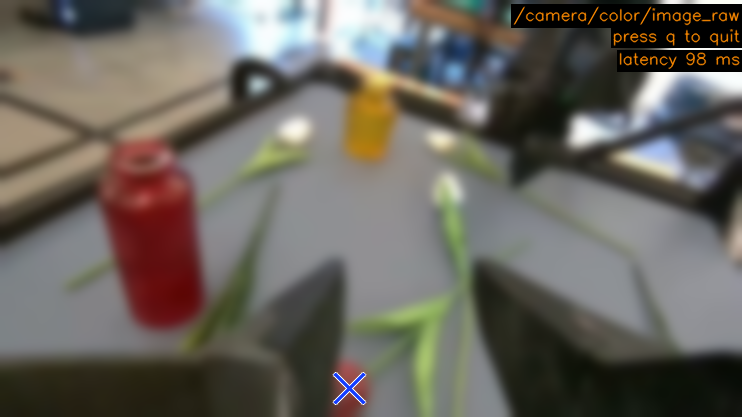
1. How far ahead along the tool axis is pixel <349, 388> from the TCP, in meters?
around 0.096 metres
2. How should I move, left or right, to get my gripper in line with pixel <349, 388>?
left
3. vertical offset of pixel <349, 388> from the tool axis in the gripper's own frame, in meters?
0.138 metres down
